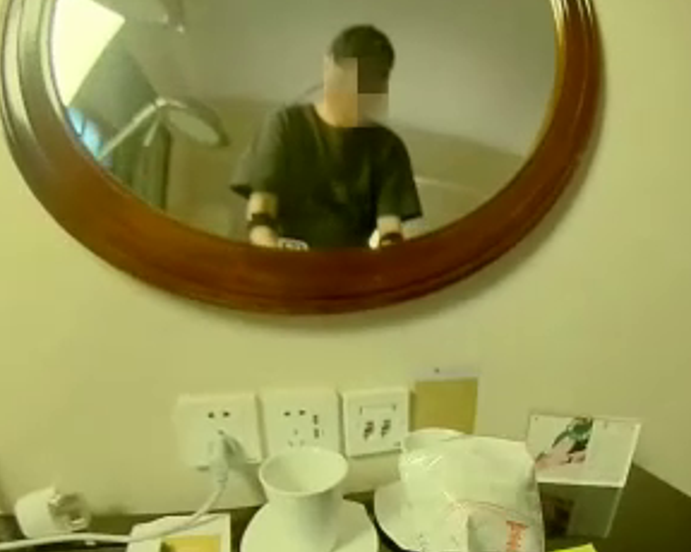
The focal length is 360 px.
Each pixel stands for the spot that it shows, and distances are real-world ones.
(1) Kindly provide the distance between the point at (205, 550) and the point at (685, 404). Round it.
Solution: Around 0.97 meters.
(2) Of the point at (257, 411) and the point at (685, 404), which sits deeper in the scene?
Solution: That would be the point at (685, 404).
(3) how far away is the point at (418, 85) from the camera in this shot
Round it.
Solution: I'd estimate 0.44 meters.
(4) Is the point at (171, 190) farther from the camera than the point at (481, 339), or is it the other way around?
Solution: The point at (481, 339) is farther.
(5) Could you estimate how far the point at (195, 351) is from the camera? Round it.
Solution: Looks like 0.41 meters.
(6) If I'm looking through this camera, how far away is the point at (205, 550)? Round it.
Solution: That's 0.32 meters.
